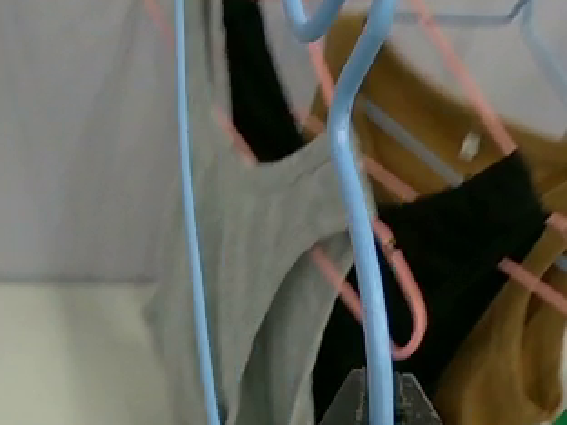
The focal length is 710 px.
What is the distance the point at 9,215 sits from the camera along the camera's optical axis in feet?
2.266

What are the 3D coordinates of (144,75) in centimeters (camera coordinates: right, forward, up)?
(-11.4, 64.4, 11.4)

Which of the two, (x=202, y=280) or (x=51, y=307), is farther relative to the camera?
(x=51, y=307)

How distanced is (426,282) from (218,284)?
0.138 metres

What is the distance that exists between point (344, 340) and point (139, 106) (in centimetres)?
29.6

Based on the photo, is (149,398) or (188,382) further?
(149,398)

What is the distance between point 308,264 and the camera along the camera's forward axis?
0.391 metres

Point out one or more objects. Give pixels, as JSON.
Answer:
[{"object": "blue hanger", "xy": [360, 206]}]

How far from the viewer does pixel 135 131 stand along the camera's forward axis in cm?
67.4

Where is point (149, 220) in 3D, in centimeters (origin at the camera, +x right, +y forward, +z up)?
(-13.0, 73.8, -1.0)

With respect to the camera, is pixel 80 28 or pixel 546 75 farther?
pixel 546 75

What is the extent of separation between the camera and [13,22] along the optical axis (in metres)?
0.592

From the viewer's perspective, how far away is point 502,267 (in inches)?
16.38

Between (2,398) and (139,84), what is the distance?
11.34 inches

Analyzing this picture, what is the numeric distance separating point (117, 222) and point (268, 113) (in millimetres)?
259

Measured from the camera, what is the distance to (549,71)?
765mm

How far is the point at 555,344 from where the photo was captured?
0.494 metres

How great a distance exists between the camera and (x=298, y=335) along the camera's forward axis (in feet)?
1.384
